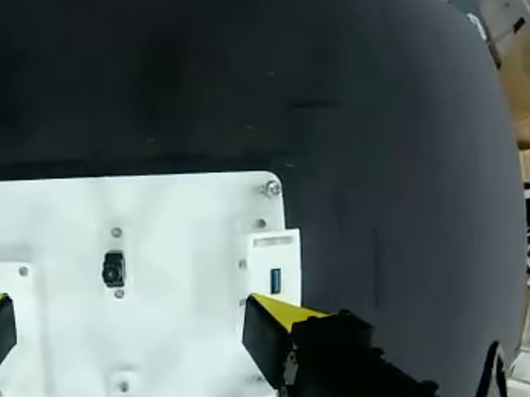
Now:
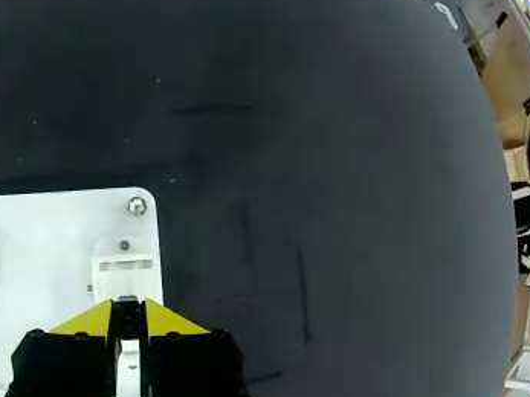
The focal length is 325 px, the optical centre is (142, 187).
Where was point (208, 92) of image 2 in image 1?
[311, 90]
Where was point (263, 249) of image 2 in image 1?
[355, 228]
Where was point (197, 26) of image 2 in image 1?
[296, 27]
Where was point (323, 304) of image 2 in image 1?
[392, 275]
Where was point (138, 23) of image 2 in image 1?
[246, 18]
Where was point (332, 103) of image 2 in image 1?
[398, 106]
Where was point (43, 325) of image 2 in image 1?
[185, 301]
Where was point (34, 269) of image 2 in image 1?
[178, 248]
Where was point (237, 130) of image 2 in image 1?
[335, 125]
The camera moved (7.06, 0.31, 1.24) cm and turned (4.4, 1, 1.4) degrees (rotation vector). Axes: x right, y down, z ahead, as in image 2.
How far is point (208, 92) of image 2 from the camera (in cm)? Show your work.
In image 1: (311, 90)
Lens distortion: too large to triangulate
Depth ≈ 18.5 cm
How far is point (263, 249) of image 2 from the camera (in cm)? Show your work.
In image 1: (355, 228)
Lens distortion: too large to triangulate
Depth ≈ 16.4 cm
